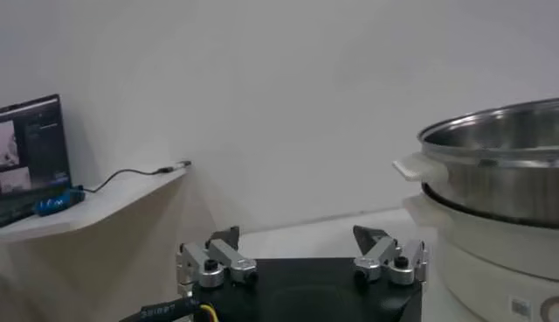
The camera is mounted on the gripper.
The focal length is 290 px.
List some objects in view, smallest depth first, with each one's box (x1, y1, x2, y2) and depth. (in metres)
1. stainless steel steamer pot: [394, 99, 559, 228]; 0.269 m
2. white electric cooker: [404, 194, 559, 322]; 0.298 m
3. black laptop: [0, 94, 72, 227]; 0.757 m

